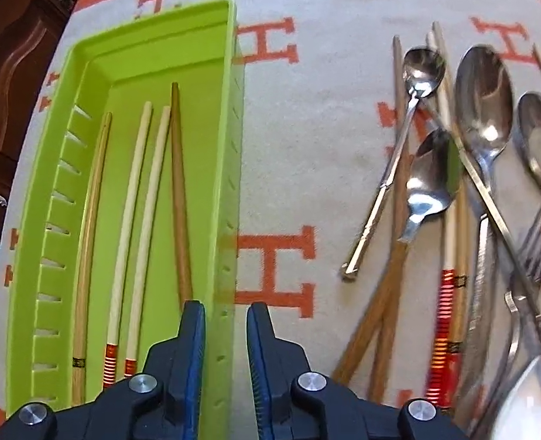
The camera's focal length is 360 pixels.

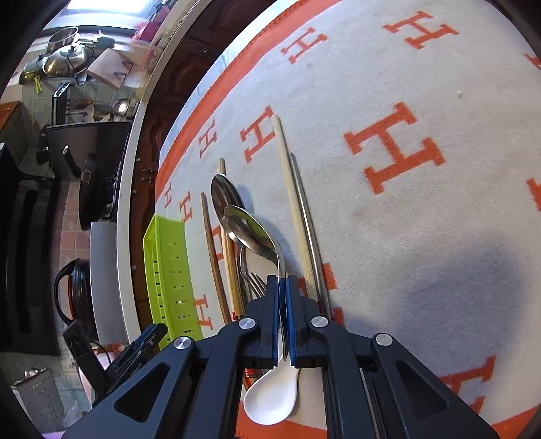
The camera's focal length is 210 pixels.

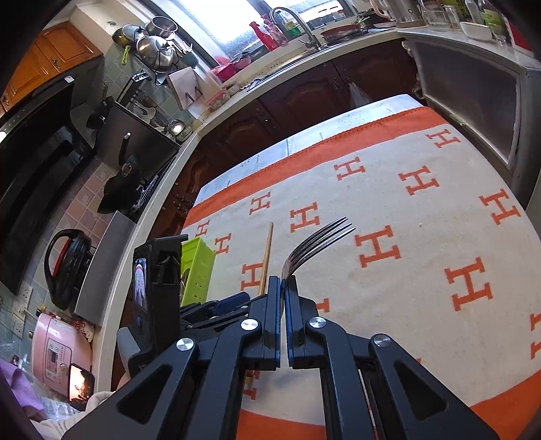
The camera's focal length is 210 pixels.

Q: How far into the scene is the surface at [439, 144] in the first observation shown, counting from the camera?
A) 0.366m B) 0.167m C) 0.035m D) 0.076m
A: B
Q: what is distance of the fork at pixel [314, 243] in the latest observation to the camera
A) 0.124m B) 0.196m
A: A
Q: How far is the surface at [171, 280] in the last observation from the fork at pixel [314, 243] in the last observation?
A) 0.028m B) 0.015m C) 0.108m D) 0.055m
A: C
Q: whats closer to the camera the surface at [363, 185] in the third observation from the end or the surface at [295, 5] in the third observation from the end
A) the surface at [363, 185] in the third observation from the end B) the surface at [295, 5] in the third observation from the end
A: A
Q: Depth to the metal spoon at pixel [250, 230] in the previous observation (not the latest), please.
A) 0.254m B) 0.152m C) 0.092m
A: B
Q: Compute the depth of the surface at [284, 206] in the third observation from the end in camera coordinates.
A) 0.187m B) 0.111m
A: A
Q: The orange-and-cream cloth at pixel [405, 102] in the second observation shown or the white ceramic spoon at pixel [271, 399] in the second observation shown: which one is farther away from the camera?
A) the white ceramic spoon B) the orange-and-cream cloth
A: A
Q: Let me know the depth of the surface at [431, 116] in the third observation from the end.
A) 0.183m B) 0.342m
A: A
